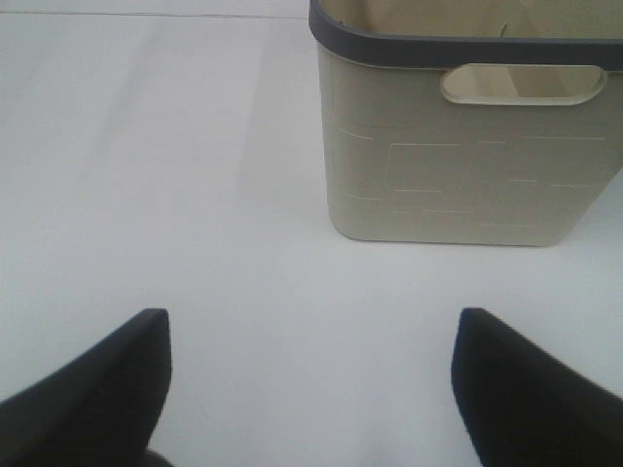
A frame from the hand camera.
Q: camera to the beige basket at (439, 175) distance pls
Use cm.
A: 35.5
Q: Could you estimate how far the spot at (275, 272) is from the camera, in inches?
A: 16.5
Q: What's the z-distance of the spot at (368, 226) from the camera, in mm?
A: 415
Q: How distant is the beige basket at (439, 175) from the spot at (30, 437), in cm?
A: 32.3
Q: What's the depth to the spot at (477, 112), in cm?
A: 30.5
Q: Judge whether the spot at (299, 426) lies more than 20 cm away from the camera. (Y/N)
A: Y
